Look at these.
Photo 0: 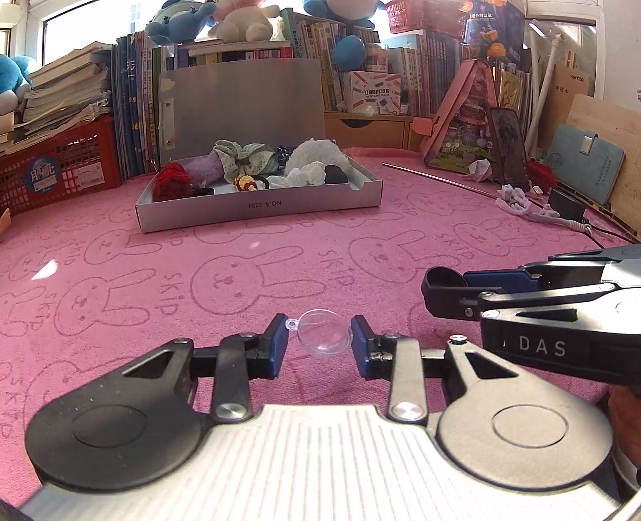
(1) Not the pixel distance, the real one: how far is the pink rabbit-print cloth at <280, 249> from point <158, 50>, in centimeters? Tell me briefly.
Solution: Best guess: 48.2 centimetres.
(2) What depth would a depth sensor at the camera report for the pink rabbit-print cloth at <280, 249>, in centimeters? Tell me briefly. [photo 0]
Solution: That's 28.2 centimetres.
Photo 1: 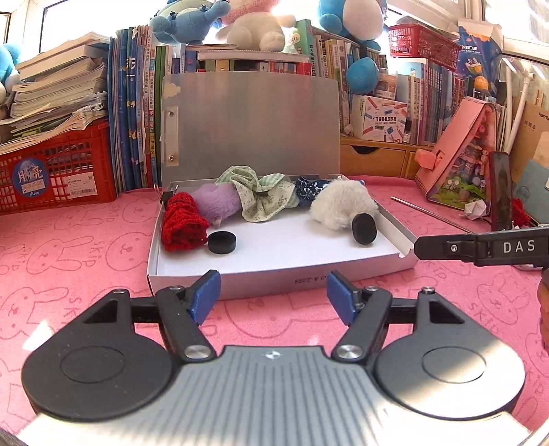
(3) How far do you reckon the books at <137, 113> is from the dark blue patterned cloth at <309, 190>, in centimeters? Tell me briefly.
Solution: approx 30.6 centimetres
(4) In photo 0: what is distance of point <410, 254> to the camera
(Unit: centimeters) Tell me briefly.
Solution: The depth is 28.2 centimetres.
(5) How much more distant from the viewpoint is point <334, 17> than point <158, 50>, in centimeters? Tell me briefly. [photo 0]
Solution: Around 11.4 centimetres, I think.
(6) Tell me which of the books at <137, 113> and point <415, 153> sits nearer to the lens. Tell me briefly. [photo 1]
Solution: The books at <137, 113> is in front.
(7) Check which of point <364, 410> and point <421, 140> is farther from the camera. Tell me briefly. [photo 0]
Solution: Point <421, 140> is deeper.
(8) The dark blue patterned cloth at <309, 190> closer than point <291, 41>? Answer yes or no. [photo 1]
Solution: yes
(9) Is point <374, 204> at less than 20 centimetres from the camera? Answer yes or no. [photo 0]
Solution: no
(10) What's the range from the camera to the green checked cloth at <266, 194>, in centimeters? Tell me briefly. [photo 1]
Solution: Roughly 37.3 centimetres.
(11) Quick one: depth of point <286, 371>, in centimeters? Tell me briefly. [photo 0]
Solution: Around 16.5 centimetres.
